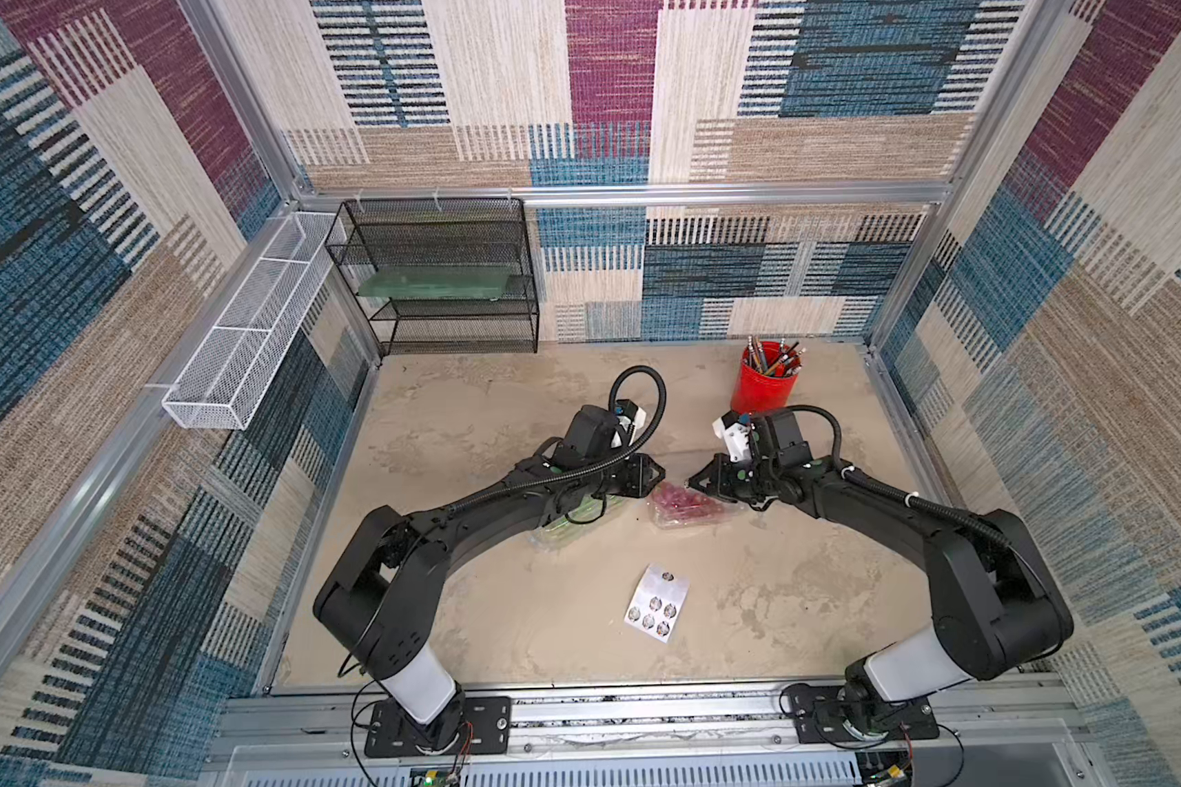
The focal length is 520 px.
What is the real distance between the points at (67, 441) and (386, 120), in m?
0.621
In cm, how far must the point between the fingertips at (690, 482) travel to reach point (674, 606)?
20.2
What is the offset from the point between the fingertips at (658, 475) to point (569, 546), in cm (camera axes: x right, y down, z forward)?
-15.1, 13.4, 5.6
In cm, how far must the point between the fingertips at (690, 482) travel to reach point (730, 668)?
29.0
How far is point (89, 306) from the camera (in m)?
0.577
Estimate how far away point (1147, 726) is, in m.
0.659
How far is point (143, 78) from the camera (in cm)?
65.4
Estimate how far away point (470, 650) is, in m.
0.817
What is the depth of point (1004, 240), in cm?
86.3
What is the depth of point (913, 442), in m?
1.106
